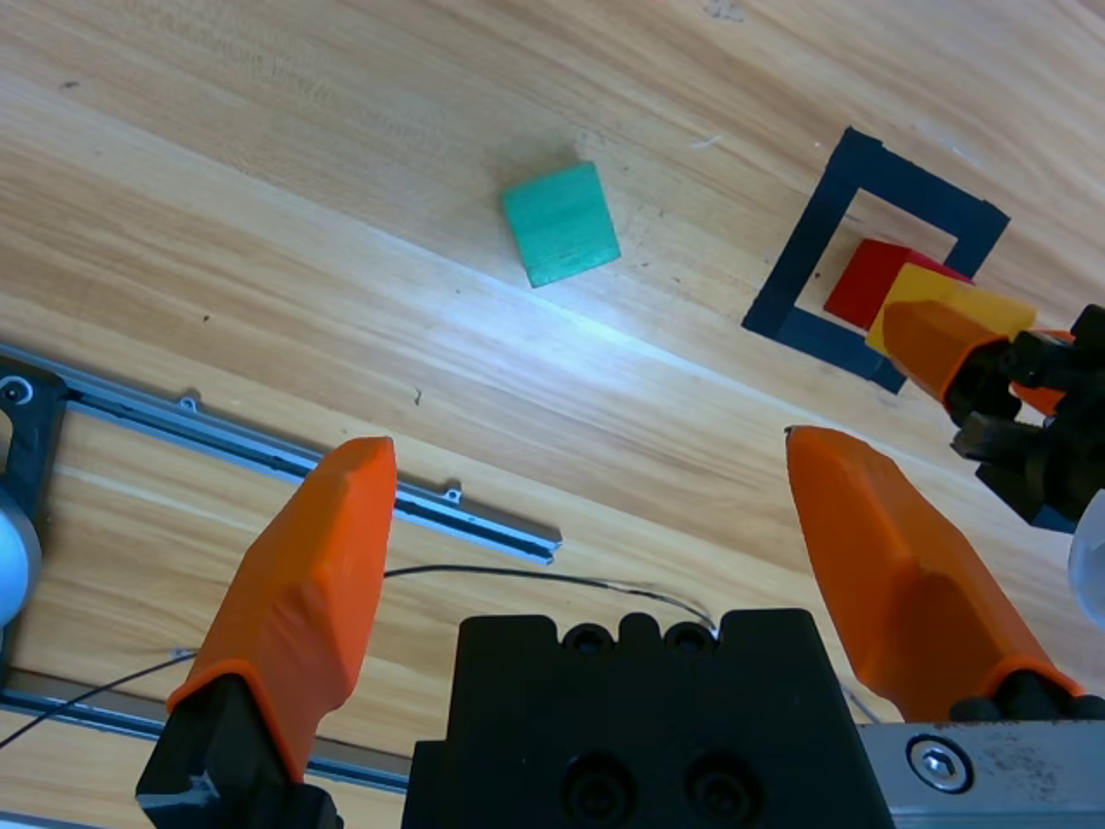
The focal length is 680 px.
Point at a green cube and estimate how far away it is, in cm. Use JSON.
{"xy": [558, 215], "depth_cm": 27.5}
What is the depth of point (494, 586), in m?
0.389
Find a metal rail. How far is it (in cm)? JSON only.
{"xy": [182, 422], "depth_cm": 32.0}
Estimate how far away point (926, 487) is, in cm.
39.4
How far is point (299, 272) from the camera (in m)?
0.312
